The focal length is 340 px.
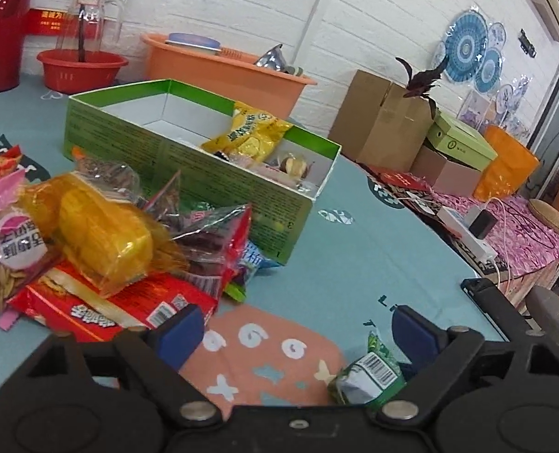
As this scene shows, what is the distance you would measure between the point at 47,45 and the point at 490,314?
0.89 metres

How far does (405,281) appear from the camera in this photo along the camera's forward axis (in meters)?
0.35

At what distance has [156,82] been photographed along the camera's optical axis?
0.43 metres

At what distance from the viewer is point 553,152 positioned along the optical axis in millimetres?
2017

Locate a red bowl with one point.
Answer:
[83, 61]

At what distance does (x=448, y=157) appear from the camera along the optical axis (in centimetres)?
101.1

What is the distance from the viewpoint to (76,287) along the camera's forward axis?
169mm

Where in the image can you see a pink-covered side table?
(517, 228)

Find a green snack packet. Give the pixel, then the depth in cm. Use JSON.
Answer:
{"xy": [367, 377], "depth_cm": 18.4}

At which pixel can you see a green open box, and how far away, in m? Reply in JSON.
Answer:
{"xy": [180, 153], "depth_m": 0.278}

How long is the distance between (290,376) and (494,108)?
1650 millimetres

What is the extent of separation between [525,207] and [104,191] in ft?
6.63

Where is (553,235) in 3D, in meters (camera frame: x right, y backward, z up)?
(1.364, -1.315, -0.042)

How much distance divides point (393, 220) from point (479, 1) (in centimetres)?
110.2

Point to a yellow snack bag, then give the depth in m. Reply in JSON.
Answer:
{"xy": [248, 132], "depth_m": 0.408}

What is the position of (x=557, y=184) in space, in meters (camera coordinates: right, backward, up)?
(2.335, -2.174, 0.362)

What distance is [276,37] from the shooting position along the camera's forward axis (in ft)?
2.48

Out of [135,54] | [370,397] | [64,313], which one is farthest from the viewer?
[135,54]

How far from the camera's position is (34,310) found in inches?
6.20

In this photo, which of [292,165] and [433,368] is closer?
[433,368]

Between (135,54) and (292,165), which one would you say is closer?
(292,165)

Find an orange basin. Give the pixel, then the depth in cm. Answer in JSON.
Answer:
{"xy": [226, 68], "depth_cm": 49.5}

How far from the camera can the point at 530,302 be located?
3.274 feet
